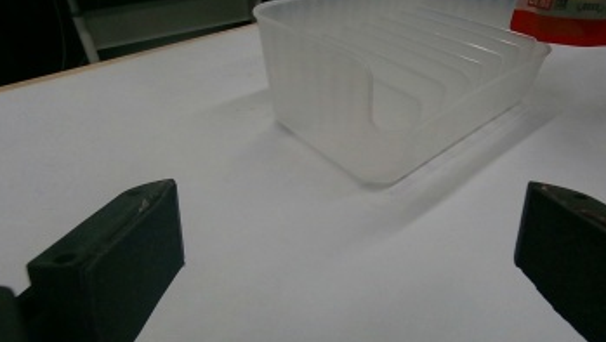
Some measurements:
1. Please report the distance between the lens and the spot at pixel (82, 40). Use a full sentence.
From the viewpoint of this photo, the spot at pixel (82, 40) is 58.7 inches away.
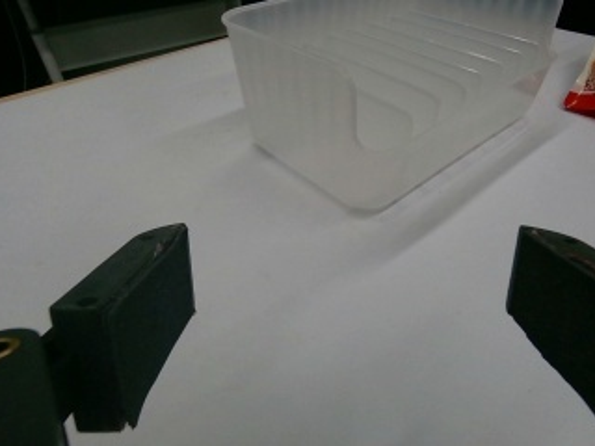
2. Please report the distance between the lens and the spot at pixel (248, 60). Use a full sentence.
From the viewpoint of this photo, the spot at pixel (248, 60) is 10.0 inches away.
